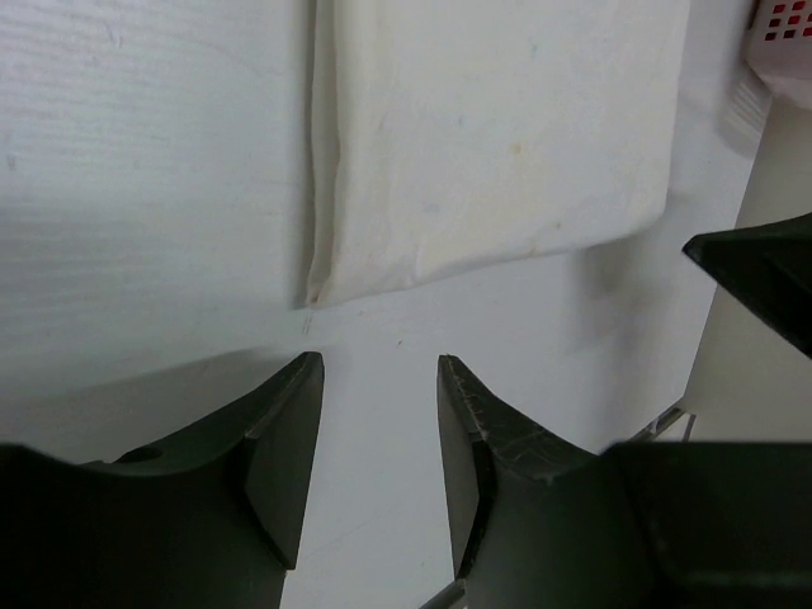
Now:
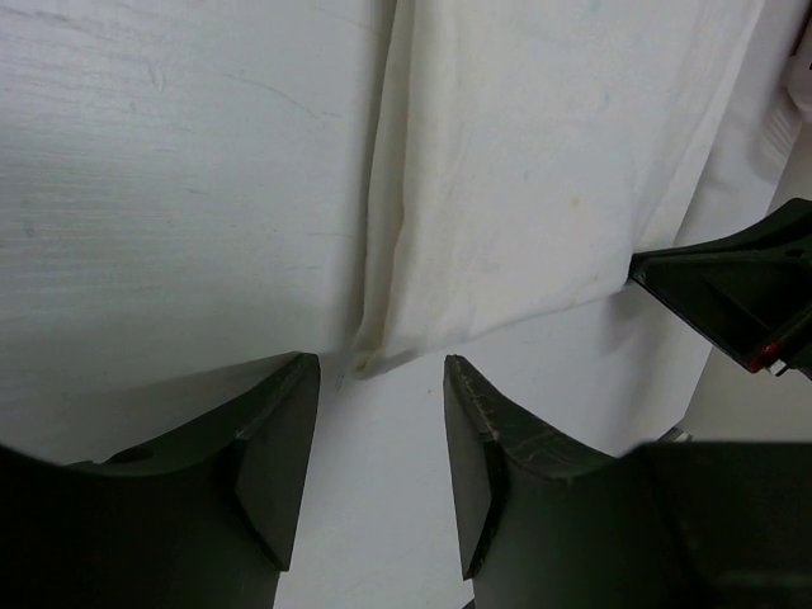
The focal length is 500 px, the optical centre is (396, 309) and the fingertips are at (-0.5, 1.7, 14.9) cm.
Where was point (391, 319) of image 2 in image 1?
[337, 248]
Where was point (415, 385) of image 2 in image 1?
[386, 335]
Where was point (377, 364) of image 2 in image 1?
[328, 292]
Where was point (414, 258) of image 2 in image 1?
[351, 188]
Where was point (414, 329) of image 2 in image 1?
[359, 257]
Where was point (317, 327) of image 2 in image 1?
[278, 270]
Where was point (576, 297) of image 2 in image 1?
[537, 245]
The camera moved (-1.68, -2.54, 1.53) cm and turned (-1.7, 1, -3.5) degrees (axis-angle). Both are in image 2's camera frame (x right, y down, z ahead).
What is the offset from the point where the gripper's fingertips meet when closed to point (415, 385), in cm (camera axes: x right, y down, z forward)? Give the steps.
Match in image 1: (386, 335)
Lens distortion: small
With the camera's turn undone = (386, 335) rotated by (1.7, -1, 3.5) degrees = (376, 319)
Parallax in y = 319 - 385 = -66 px
Pixels from centre = 319 - 309 = 10 px
Depth = (focal length · move down - pixels from centre · move ahead) / parallax = (500 · (-2.54) - 10 · 1.53) / (-66) = (-1270 - 15.3) / (-66) = -1285.3 / (-66) = 19.5 cm
Right of the camera = (x - centre x) · depth / focal length = (415 - 396) · 19.5 / 500 = 0.7 cm
Down from the camera = (y - centre y) · depth / focal length = (385 - 309) · 19.5 / 500 = 3.0 cm
From the fingertips = (right, down, depth) - fingertips = (0.7, 3.0, 19.5) - (-0.5, 1.7, 14.9) = (1.2, 1.3, 4.6) cm
If I closed now, would that point be between the fingertips? no
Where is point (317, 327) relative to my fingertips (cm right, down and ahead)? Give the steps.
Match in image 1: (278, 270)
Lens distortion: small
With the camera's turn undone = (278, 270) rotated by (1.7, -1, 3.5) degrees = (271, 247)
Parallax in y = 247 - 327 = -80 px
Pixels from centre = 247 - 309 = -62 px
Depth = (focal length · move down - pixels from centre · move ahead) / parallax = (500 · (-2.54) - (-62) · 1.53) / (-80) = (-1270 - (-94.86)) / (-80) = -1175.14 / (-80) = 14.7 cm
Right of the camera = (x - centre x) · depth / focal length = (317 - 396) · 14.7 / 500 = -2.3 cm
Down from the camera = (y - centre y) · depth / focal length = (327 - 309) · 14.7 / 500 = 0.5 cm
From the fingertips = (right, down, depth) - fingertips = (-2.3, 0.5, 14.7) - (-0.5, 1.7, 14.9) = (-1.8, -1.2, -0.2) cm
If I closed now, would that point be between the fingertips? maybe
